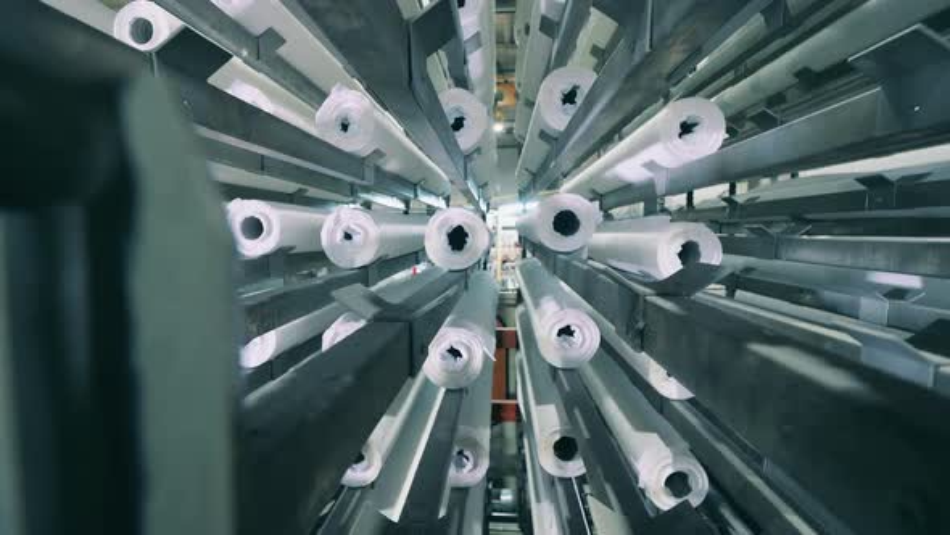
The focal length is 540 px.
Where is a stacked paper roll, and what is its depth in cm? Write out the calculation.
Location: (545, 408)
Endpoints: (519, 308), (565, 476)
Apparent size = sqrt((565 - 519)^2 + (476 - 308)^2) = 174 px
True size: about 85.6 cm
Depth = focal length * true size / apparent size = 540 * 85.6 / 174 = 265.7 cm
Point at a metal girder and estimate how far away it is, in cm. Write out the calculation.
Location: (264, 129)
Endpoints: (155, 65), (429, 203)
Apparent size = sqrt((429 - 155)^2 + (203 - 65)^2) = 307 px
True size: about 114.3 cm
Depth = focal length * true size / apparent size = 540 * 114.3 / 307 = 201.0 cm
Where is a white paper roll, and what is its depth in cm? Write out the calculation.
Location: (656, 149)
Endpoints: (565, 192), (722, 113)
Apparent size = sqrt((722 - 565)^2 + (192 - 113)^2) = 176 px
True size: about 67.1 cm
Depth = focal length * true size / apparent size = 540 * 67.1 / 176 = 205.9 cm
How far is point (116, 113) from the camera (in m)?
0.620
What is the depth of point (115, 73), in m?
0.627
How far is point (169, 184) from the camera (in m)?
0.629
